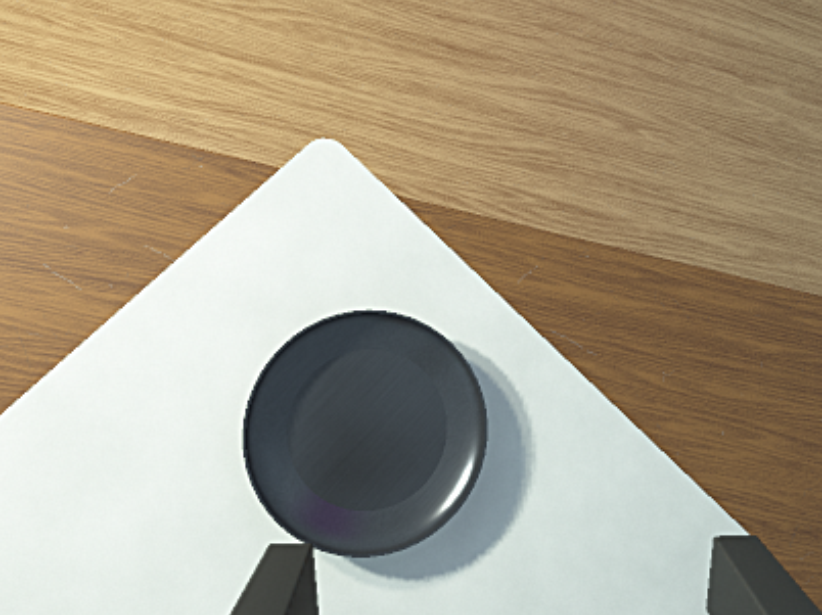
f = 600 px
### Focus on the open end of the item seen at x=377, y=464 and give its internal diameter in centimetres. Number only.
14.7

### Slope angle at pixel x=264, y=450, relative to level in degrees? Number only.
30

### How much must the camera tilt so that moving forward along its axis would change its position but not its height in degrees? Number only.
80

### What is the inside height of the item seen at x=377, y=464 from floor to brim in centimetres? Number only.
1.5

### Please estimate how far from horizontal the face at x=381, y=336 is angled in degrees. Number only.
25

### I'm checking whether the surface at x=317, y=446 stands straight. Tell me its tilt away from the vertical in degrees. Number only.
90

